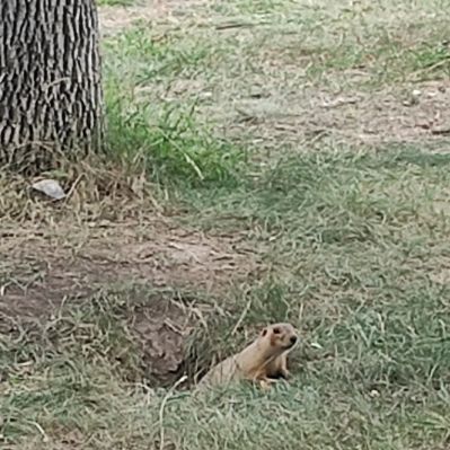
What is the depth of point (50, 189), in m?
5.426
